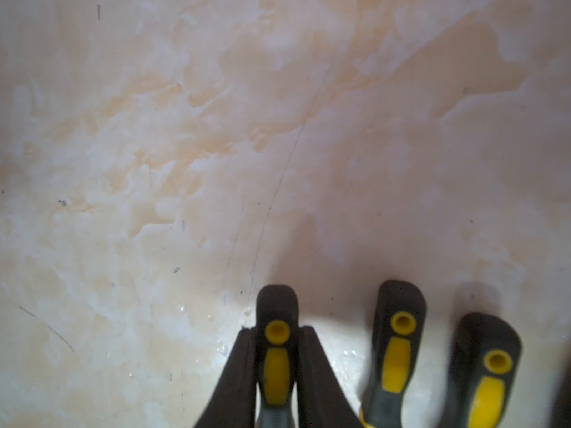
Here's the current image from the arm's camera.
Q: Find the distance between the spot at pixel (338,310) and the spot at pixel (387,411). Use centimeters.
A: 3.7 cm
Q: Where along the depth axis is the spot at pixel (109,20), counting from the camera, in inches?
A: 4.5 in
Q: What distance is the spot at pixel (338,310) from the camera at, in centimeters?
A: 10.9 cm
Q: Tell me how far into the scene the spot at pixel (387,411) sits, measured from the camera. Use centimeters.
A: 9.5 cm
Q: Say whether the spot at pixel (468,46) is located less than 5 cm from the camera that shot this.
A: No
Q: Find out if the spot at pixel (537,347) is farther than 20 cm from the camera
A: No
